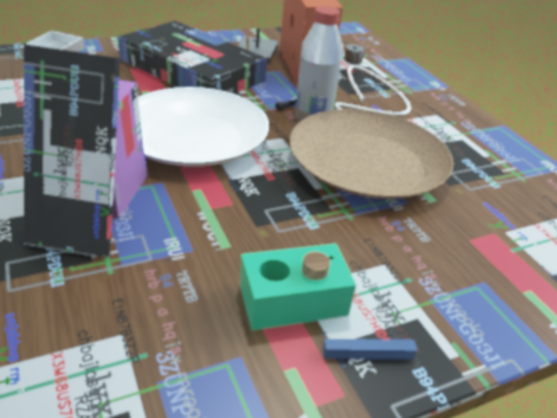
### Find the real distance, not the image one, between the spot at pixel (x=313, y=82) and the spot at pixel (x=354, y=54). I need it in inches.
9.4

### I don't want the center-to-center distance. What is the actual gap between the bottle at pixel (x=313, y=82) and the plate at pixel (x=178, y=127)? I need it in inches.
2.3

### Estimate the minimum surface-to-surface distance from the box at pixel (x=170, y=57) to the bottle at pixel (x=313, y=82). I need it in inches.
3.6

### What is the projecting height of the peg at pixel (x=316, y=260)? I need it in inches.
0.4

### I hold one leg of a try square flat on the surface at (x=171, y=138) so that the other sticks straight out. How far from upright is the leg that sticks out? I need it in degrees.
0

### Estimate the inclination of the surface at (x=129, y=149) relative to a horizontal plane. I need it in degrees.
90

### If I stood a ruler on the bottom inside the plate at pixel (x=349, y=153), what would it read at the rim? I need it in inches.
0.8

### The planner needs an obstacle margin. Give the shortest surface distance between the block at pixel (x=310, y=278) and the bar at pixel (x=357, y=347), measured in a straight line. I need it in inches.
1.1

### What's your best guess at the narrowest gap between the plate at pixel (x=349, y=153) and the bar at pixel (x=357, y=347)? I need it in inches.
7.1

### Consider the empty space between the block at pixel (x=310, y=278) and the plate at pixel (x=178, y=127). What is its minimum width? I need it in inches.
6.6

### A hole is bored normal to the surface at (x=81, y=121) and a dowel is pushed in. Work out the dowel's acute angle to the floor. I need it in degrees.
25

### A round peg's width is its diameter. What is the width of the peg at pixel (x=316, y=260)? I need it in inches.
0.9

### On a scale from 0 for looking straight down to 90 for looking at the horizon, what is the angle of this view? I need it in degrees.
53

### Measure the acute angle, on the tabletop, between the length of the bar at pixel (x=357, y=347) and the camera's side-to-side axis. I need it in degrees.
2

